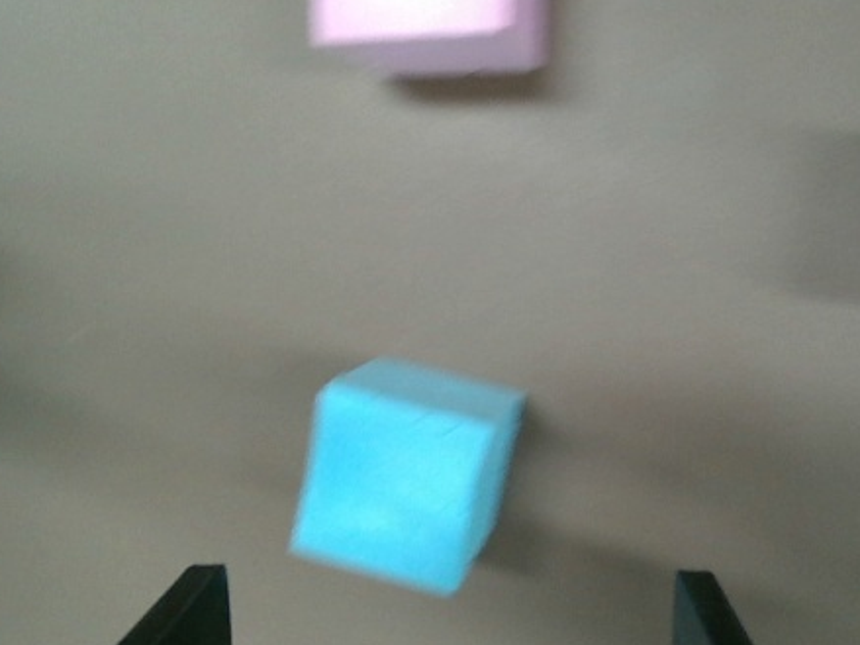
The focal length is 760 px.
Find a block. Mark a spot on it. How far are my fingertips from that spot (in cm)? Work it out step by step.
Where the fingertips would meet: at (458, 587), depth ≈ 16.4 cm
Block: at (410, 453), depth ≈ 25.4 cm
Ahead = object depth − fingertip depth = 25.4 − 16.4 = 9.0 cm
Right of the fingertips ≈ -2.2 cm
Down from the fingertips ≈ -1.2 cm
Total distance = √(ahead² + right² + down²) = √(9.0² + (-2.2)² + (-1.2)²) = 9.3 cm
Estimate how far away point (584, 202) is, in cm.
29.9
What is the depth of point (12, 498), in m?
0.362
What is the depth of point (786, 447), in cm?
29.2
